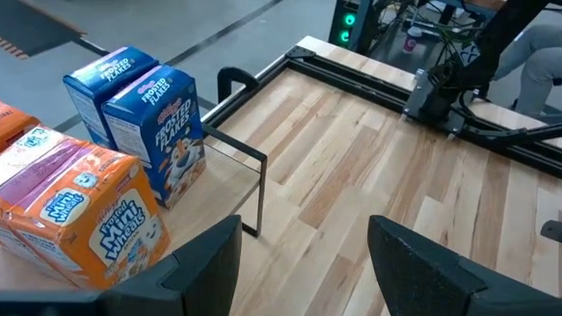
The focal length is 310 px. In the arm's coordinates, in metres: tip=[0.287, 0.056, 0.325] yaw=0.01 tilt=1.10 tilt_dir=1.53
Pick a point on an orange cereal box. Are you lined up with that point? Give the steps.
Orange cereal box: at (87, 218)
Going straight down, the gripper lands: below the picture
Gap right in the picture ≈ -0.122 m
Gap up in the picture ≈ 0.049 m
Picture right, in the arm's axes = (cos(yaw), sin(yaw)) = (cos(0.01), sin(0.01)) = (1.000, 0.010)
Picture up, in the arm's axes = (-sin(yaw), cos(yaw)) = (-0.010, 1.000)
Move = gap right × picture right + gap up × picture up = -0.122 × (1.000, 0.010) + 0.049 × (-0.010, 1.000) = (-0.122, 0.048) m
New position = tip + move = (0.287, 0.056) + (-0.122, 0.048) = (0.165, 0.104) m
Length of the move = √((-0.122)² + 0.048²) = 0.131 m
Lined up (within 0.02 m)? 0.131 ≥ 0.02, so no
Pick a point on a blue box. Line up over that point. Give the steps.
Blue box: at (99, 80)
Going straight down, the gripper lands: below the picture
Gap right in the picture ≈ -0.158 m
Gap up in the picture ≈ 0.178 m
Picture right, in the arm's axes = (cos(yaw), sin(yaw)) = (cos(0.01), sin(0.01)) = (1.000, 0.010)
Picture up, in the arm's axes = (-sin(yaw), cos(yaw)) = (-0.010, 1.000)
Move = gap right × picture right + gap up × picture up = -0.158 × (1.000, 0.010) + 0.178 × (-0.010, 1.000) = (-0.160, 0.176) m
New position = tip + move = (0.287, 0.056) + (-0.160, 0.176) = (0.127, 0.232) m
Length of the move = √((-0.160)² + 0.176²) = 0.238 m
Lined up to begin with (within 0.02 m)? 0.238 ≥ 0.02, so no
